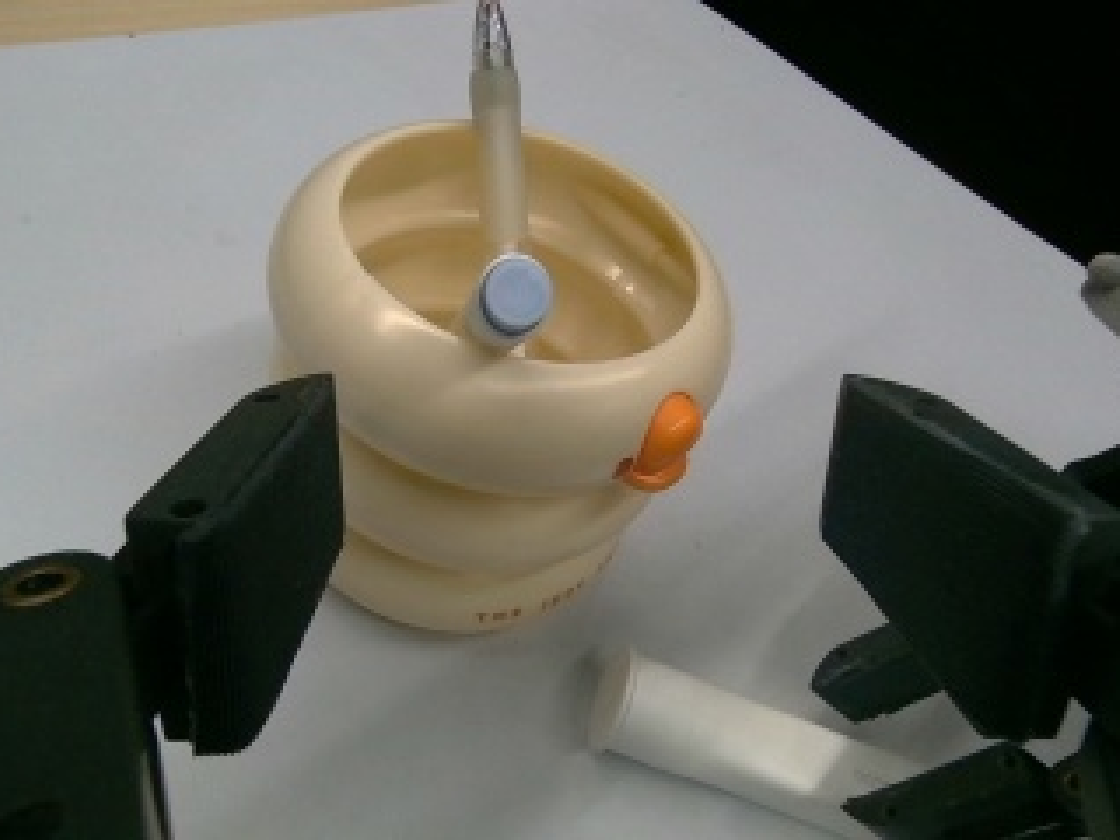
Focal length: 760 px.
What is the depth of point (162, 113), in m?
0.315
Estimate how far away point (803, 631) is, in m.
0.235
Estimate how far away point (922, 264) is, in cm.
39.8
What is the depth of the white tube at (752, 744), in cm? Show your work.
Physical size: about 2.1 cm
Endpoints: (734, 791), (766, 710)
Size in pixels = sqrt((766 - 734)^2 + (791 - 710)^2) = 87 px
Depth = focal length * physical size / size in pixels = 760 * 2.1 / 87 = 18.3 cm
